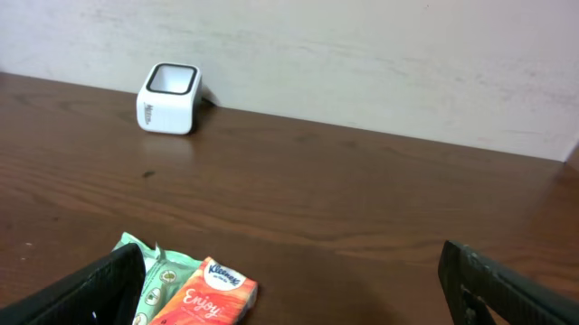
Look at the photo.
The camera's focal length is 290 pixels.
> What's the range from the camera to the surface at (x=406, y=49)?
That's 0.514 meters.
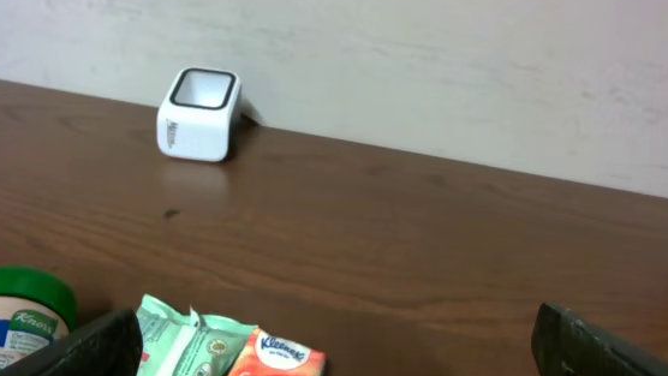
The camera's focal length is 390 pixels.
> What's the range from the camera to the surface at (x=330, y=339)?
That's 0.291 meters.
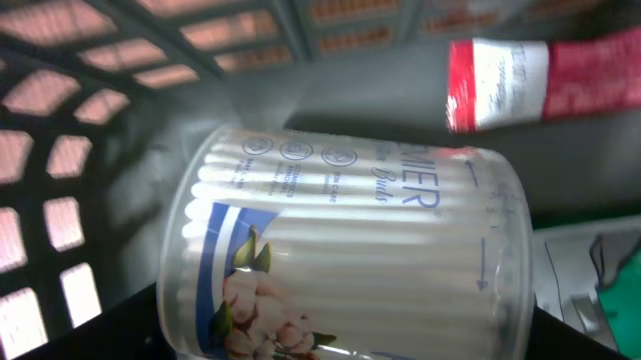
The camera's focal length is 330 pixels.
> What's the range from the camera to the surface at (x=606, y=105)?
That's 0.127 meters.
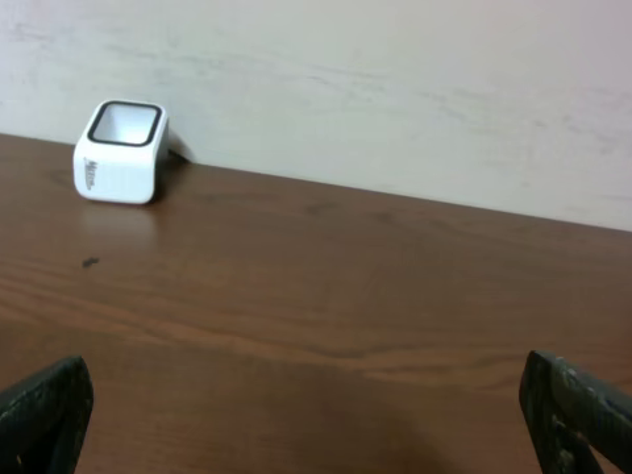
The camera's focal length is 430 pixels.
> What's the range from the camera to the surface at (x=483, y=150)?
That's 0.570 meters.
